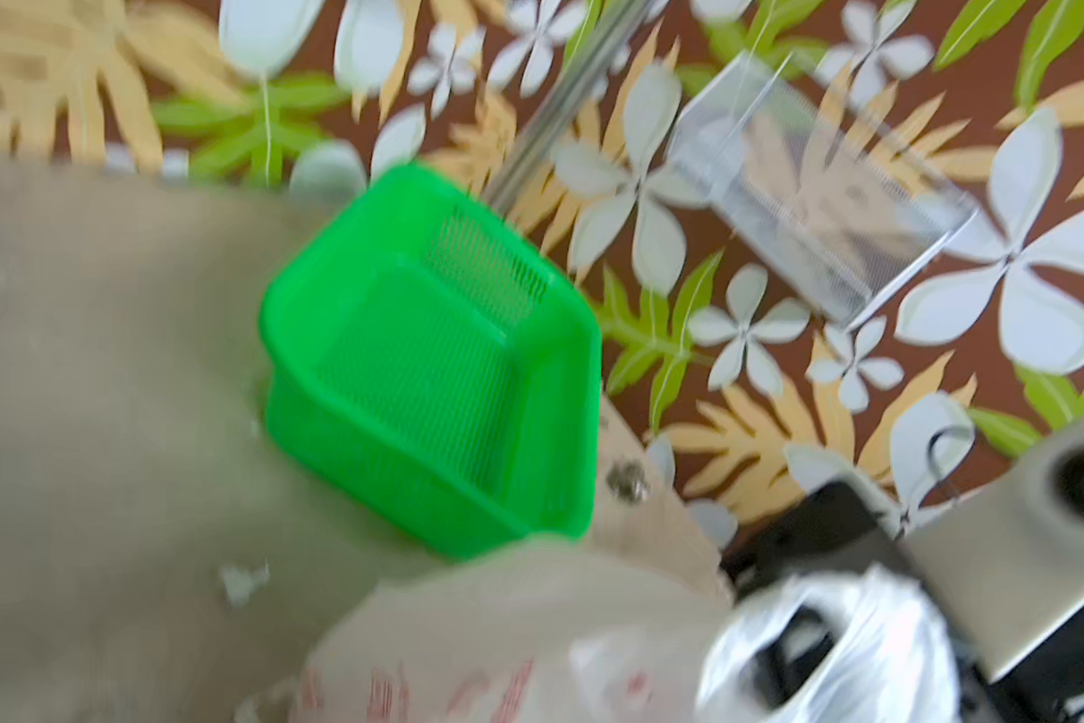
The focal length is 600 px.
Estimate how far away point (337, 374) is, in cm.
50.2
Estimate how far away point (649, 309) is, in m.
0.830
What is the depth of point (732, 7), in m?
0.709
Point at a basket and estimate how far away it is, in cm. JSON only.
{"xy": [434, 345], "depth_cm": 60.9}
